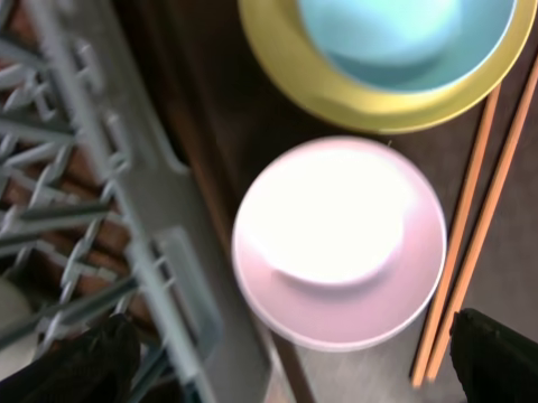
[INFO] the yellow plate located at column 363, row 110 vertical misalignment, end effector frame: up 2.2 cm
[INFO] the light blue bowl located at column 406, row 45 offset from gripper (L/R): right 7.6 cm
[INFO] jaw tips to the yellow plate forward along the gripper's axis: 16.5 cm
[INFO] the light blue bowl vert. offset from the tool axis, wrist cam: up 6.0 cm
[INFO] tool tip to the light blue bowl along axis: 18.7 cm
